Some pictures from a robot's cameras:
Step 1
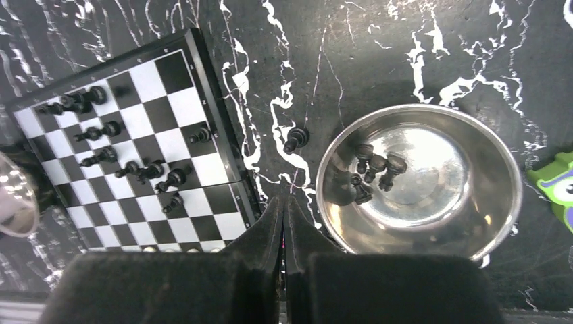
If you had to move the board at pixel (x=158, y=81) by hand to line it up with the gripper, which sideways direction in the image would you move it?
right
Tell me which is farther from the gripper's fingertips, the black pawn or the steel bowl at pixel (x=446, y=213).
steel bowl
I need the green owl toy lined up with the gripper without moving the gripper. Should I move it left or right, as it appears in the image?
left
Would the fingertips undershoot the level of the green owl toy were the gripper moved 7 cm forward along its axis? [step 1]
no
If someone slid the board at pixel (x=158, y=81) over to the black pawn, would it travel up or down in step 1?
down
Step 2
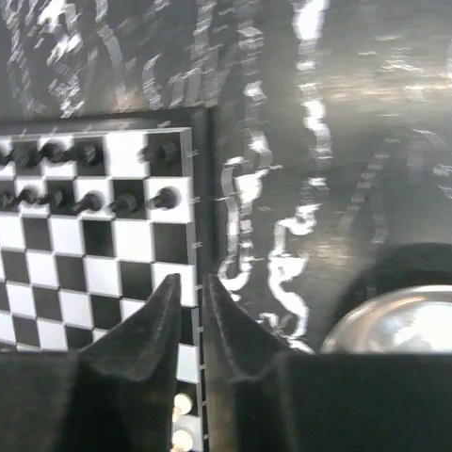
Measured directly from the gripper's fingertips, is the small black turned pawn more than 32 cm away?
no
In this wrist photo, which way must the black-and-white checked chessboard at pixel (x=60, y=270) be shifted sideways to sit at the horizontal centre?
right
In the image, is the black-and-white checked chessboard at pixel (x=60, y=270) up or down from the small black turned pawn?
down
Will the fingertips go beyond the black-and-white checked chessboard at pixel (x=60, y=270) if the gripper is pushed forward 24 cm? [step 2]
yes
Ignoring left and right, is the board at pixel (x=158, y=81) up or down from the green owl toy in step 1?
up
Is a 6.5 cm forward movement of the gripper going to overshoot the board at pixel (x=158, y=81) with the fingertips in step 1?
no
